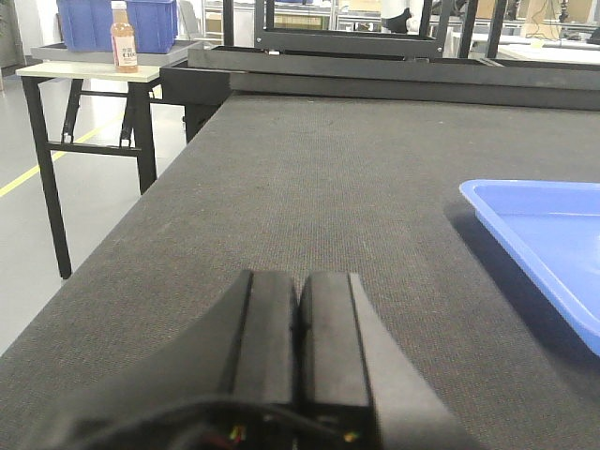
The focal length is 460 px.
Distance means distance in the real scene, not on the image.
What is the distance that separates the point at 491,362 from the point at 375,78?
0.763 m

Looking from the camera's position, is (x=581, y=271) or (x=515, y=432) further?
(x=581, y=271)

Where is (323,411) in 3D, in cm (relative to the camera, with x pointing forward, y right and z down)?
(7.1, 0.5, 3.1)

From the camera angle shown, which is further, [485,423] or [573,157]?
[573,157]

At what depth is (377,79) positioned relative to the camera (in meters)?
0.966

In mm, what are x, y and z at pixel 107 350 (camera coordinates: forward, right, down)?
(288, -112, 90)

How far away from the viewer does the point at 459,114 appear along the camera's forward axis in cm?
90.2

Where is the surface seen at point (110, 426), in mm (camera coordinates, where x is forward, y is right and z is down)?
(57, -22, 27)

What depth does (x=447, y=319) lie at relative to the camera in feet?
1.077

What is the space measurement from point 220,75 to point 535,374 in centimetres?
90.3

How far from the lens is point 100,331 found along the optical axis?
30.3cm

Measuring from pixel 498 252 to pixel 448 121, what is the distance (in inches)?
19.51

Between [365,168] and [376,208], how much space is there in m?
0.128

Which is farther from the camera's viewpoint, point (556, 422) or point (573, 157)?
point (573, 157)

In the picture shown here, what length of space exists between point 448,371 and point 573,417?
0.221ft

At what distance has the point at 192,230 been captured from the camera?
17.10 inches

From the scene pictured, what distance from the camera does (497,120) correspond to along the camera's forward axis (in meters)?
0.860

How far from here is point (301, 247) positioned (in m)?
0.411

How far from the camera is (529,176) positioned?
0.598 metres

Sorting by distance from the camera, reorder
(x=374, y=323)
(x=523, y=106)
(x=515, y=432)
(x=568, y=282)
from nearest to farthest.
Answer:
(x=374, y=323)
(x=515, y=432)
(x=568, y=282)
(x=523, y=106)

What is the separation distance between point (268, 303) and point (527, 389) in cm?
24.3

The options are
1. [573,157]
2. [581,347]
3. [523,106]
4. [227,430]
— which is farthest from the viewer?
[523,106]

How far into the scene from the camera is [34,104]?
1.359 metres
